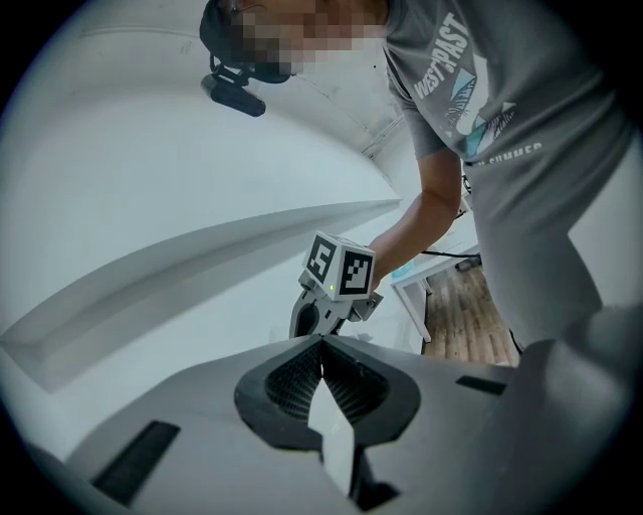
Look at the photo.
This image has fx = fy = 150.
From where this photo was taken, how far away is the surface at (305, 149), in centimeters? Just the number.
106.1
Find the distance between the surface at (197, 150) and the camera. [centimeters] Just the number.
42.0
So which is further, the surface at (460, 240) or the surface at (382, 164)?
surface at (382, 164)
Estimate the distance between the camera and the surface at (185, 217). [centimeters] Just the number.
31.5
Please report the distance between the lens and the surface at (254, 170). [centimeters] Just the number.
57.0
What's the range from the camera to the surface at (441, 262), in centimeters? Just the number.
89.5
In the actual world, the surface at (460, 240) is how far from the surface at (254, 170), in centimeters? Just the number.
142.5
